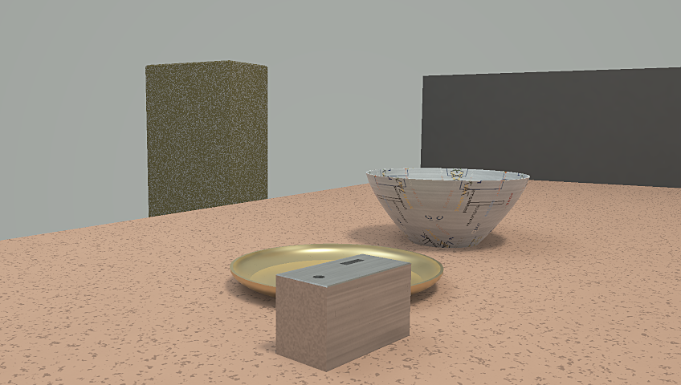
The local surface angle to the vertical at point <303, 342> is 0°.
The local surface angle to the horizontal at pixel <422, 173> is 72°.
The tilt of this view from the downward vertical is 84°.
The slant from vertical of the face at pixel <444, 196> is 27°.
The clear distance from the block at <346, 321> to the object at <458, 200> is 6.9 inches.
